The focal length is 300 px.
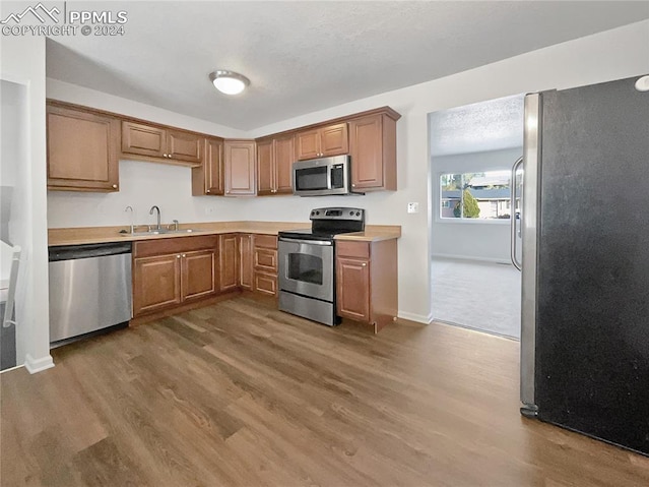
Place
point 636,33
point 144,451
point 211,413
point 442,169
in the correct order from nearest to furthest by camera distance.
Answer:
point 144,451 < point 211,413 < point 636,33 < point 442,169

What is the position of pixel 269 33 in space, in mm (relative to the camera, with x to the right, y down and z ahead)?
(-387, -1486, 2139)

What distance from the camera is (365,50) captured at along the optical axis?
2.39m

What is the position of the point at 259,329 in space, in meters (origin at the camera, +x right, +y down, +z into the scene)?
(-0.64, 0.85, 2.98)

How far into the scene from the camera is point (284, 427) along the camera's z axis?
1.61 meters

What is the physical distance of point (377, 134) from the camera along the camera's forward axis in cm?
303

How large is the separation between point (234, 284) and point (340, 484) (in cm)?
314

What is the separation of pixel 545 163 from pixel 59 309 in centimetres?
363

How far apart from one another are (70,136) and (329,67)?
8.11 ft

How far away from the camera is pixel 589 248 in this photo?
1461 millimetres

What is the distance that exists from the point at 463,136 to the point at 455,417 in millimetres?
4719

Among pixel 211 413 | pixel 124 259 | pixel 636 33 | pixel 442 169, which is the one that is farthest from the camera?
pixel 442 169

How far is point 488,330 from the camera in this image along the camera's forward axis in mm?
2906

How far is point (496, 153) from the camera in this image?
639 cm

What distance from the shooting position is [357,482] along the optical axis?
4.19 ft

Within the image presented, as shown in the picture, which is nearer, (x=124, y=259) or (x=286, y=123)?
(x=124, y=259)

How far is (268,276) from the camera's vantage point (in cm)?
388

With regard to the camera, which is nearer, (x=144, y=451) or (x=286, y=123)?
(x=144, y=451)

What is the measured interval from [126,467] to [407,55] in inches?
125

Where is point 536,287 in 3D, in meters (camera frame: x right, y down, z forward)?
(1.13, 0.23, 1.61)

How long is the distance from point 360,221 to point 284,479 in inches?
104

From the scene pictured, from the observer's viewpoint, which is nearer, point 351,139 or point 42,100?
point 42,100

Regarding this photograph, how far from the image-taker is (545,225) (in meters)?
1.57
